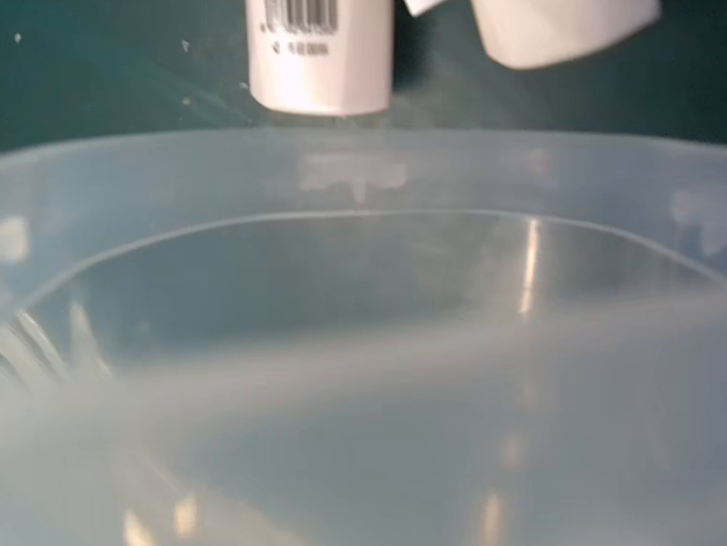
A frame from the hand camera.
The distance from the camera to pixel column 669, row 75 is 14.4 cm.
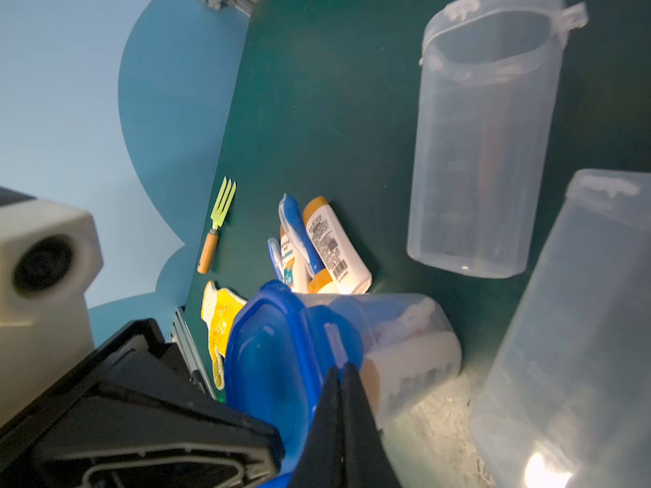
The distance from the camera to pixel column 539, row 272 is 13.2 cm.
